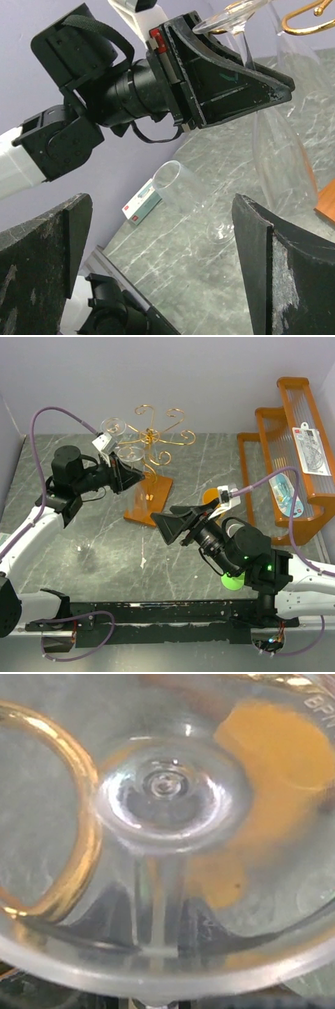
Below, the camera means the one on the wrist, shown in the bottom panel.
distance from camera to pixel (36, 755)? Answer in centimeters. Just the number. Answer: 8.3
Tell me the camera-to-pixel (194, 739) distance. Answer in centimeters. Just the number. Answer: 8.6
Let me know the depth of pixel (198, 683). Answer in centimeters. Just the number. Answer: 8.9
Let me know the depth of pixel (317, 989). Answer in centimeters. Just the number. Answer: 46.7
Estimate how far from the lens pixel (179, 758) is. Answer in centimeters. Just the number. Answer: 8.5
